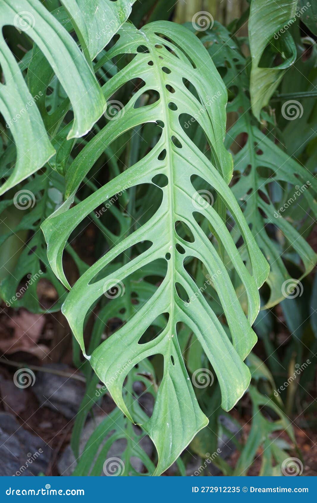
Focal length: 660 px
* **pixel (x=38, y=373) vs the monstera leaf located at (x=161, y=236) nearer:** the monstera leaf located at (x=161, y=236)
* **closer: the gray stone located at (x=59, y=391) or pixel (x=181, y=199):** pixel (x=181, y=199)
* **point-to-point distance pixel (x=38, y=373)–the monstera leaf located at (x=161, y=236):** 88 cm
